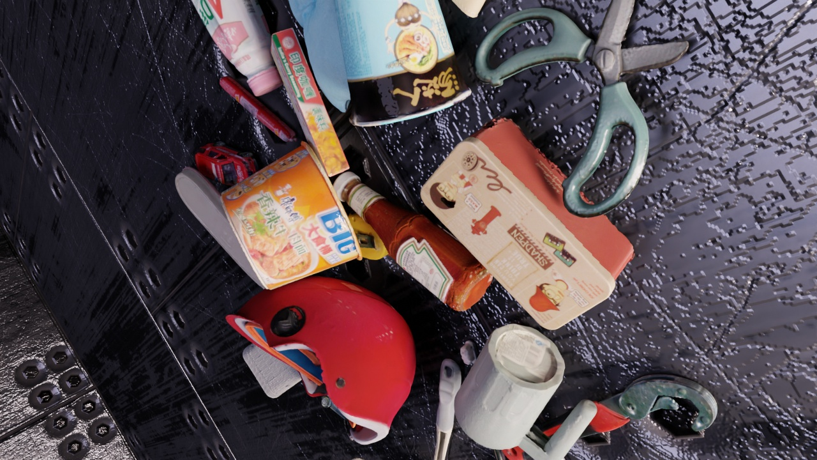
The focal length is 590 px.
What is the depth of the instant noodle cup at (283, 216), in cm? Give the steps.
Opposite edges: (267, 165), (320, 272)
Actual size ≈ 13.4 cm
Size in pixels = √((320 − 267)² + (272 − 165)²) = 119 px
Depth = focal length × actual size / size in pixels = 590 × 13.4 / 119 = 66.4 cm
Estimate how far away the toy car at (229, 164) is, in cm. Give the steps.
Opposite edges: (195, 154), (253, 174)
Actual size ≈ 8.7 cm
Size in pixels = √((253 − 195)² + (174 − 154)²) = 61 px
Depth = focal length × actual size / size in pixels = 590 × 8.7 / 61 = 84.1 cm
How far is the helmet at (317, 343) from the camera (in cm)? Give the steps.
Opposite edges: (247, 300), (388, 432)
Actual size ≈ 23.4 cm
Size in pixels = √((388 − 247)² + (432 − 300)²) = 193 px
Depth = focal length × actual size / size in pixels = 590 × 23.4 / 193 = 71.5 cm
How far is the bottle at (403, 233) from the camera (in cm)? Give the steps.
Opposite edges: (337, 177), (481, 298)
Actual size ≈ 20.0 cm
Size in pixels = √((481 − 337)² + (298 − 177)²) = 188 px
Depth = focal length × actual size / size in pixels = 590 × 20.0 / 188 = 62.8 cm
